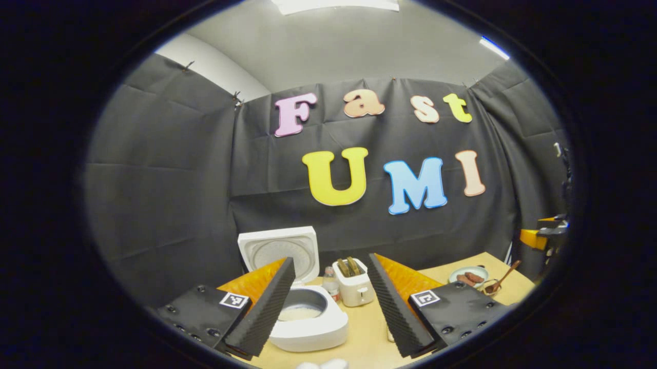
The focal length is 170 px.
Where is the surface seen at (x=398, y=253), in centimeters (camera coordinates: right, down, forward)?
(39.2, 43.6, 80.1)

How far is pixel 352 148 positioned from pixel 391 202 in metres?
0.396

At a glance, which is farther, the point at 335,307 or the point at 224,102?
the point at 224,102

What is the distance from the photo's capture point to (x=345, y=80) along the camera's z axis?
0.957 m

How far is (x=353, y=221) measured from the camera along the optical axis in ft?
2.826

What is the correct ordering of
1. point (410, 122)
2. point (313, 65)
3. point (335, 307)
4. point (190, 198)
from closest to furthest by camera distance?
1. point (335, 307)
2. point (190, 198)
3. point (410, 122)
4. point (313, 65)

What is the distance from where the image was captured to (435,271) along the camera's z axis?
2.073 ft

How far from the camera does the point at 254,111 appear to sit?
103.5cm

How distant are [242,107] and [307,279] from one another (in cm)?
140.0

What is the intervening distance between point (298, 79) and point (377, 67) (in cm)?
129.6

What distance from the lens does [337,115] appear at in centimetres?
93.0

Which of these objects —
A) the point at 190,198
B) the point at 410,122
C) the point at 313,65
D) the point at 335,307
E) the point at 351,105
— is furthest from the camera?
the point at 313,65

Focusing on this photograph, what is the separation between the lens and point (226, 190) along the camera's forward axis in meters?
0.919

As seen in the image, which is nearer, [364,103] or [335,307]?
[335,307]

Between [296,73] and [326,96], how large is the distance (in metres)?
1.775

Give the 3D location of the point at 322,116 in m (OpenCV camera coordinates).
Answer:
(-0.044, -0.504, 0.950)

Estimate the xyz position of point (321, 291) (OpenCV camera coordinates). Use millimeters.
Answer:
(-30, 436, 485)

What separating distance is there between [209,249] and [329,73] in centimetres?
285.6

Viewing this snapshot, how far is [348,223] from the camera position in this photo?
864 millimetres

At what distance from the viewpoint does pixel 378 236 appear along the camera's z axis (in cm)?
83.3

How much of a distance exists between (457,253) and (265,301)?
1070mm

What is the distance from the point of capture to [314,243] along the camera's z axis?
1.684 feet
